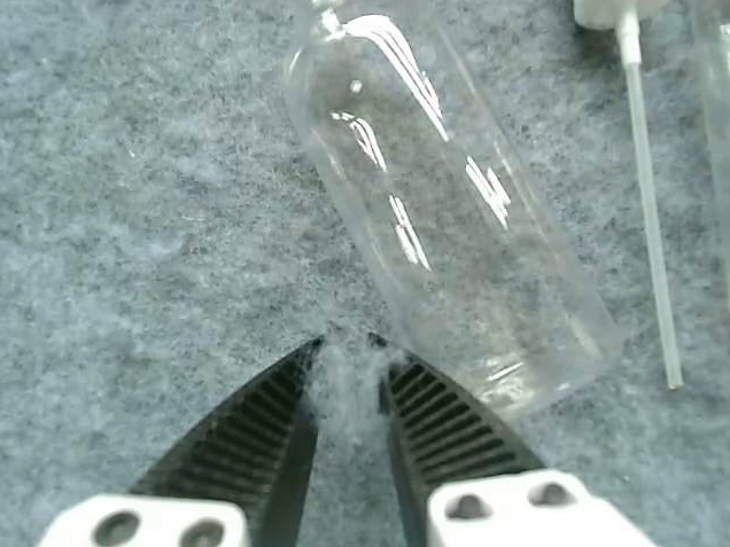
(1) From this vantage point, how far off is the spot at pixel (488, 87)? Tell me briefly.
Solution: Close to 14.3cm.
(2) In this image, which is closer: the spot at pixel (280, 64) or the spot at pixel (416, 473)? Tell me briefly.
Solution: The spot at pixel (416, 473) is closer.
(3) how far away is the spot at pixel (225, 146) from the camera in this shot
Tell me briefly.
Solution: The camera is 14.6cm from the spot at pixel (225, 146).
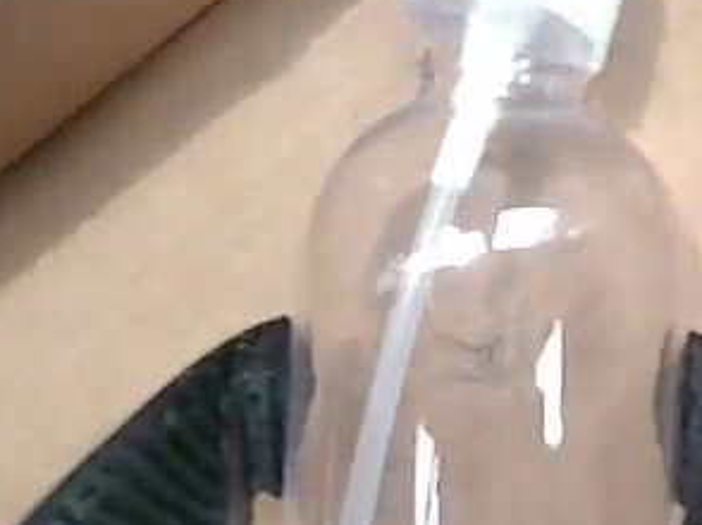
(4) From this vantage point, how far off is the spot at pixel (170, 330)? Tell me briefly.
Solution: Close to 14.2cm.
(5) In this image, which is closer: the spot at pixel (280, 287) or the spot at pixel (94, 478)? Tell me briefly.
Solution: The spot at pixel (94, 478) is closer.
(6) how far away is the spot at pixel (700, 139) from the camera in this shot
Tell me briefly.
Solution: The camera is 13.1cm from the spot at pixel (700, 139).
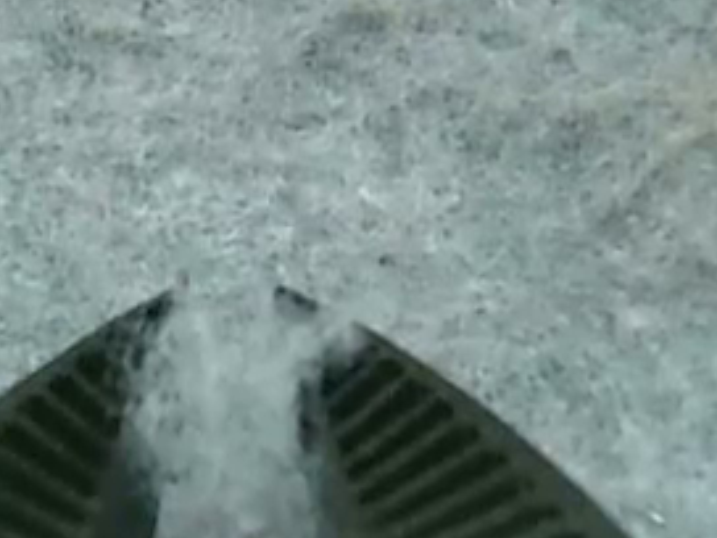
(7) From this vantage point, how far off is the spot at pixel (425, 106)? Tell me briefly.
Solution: Close to 13.6cm.
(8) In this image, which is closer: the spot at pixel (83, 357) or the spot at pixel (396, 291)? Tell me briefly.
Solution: The spot at pixel (83, 357) is closer.
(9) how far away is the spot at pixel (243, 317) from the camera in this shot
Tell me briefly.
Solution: The camera is 13.6cm from the spot at pixel (243, 317).
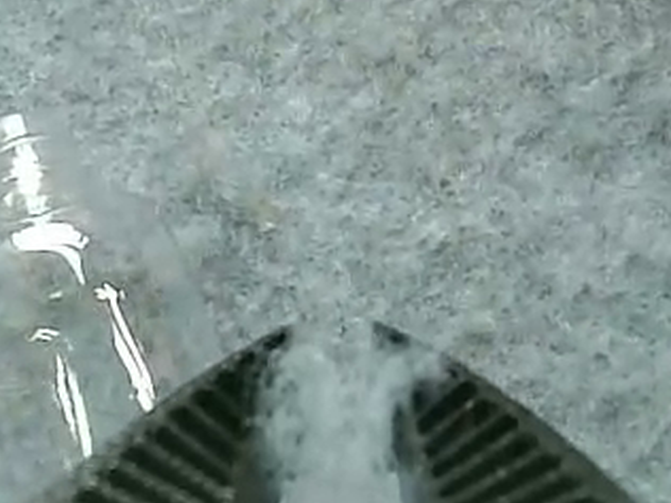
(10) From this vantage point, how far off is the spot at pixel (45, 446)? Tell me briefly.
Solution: Close to 18.4cm.
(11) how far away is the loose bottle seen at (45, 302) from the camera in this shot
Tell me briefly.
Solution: The camera is 19.2cm from the loose bottle seen at (45, 302).
